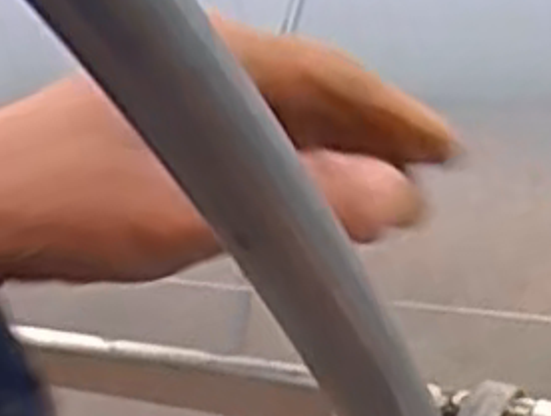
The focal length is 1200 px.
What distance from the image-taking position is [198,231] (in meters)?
0.314

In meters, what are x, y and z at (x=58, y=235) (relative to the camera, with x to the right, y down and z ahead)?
(-0.057, 0.007, 0.314)

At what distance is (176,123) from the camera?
0.238 metres

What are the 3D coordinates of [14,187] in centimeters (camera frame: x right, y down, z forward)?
(-6.7, -0.5, 31.1)

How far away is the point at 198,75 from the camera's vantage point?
228mm

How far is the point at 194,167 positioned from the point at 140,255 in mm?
78

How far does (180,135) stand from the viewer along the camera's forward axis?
24.0cm

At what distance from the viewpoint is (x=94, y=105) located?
0.317 metres

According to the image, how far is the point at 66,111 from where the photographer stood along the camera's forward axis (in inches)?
12.52

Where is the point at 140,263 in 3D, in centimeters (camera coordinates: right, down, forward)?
(-3.6, 1.5, 32.2)

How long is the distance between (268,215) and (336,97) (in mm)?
92

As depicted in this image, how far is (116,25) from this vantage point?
0.217 meters

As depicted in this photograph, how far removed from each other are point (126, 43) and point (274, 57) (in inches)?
4.41

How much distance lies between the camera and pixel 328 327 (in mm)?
290

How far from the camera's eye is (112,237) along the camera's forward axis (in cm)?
31.5

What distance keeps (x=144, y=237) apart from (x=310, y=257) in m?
0.062
